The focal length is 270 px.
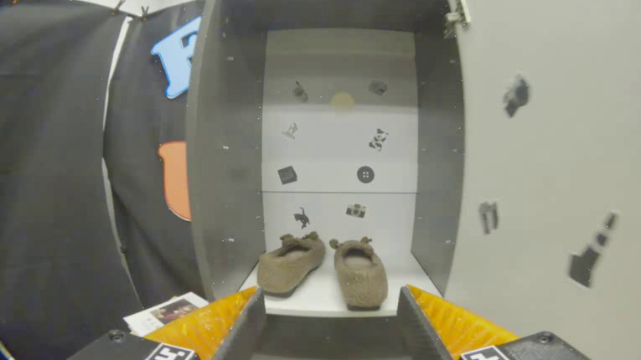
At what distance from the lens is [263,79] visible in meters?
0.576

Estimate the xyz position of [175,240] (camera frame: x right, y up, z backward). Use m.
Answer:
(-0.507, -0.239, -0.821)

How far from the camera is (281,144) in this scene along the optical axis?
596mm

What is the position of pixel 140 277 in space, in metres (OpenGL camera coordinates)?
(-0.733, -0.444, -0.836)

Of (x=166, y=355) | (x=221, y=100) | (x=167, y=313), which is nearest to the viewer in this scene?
(x=166, y=355)

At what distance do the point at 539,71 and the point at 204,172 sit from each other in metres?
0.419

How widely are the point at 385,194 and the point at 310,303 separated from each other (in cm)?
32.3

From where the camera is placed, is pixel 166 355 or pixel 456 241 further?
pixel 456 241

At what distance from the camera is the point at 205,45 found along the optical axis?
0.316 metres

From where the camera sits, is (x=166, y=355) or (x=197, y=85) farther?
(x=197, y=85)

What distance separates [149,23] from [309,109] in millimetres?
1068

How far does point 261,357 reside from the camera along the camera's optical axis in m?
0.429

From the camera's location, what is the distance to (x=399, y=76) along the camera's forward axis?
0.558 metres

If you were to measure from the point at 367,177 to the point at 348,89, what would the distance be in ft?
0.757

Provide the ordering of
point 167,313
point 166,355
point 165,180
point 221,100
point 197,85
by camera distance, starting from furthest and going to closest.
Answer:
point 165,180 → point 167,313 → point 221,100 → point 197,85 → point 166,355

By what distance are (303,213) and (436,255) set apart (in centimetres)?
30.6

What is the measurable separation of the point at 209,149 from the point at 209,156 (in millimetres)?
13

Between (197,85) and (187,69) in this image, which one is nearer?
(197,85)

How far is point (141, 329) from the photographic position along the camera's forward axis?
1.463ft

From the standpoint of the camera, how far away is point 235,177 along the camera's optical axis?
454mm

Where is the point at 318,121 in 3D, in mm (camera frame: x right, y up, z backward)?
(-4, 148, -588)

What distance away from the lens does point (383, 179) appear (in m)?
0.587

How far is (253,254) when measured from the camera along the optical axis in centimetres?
51.4
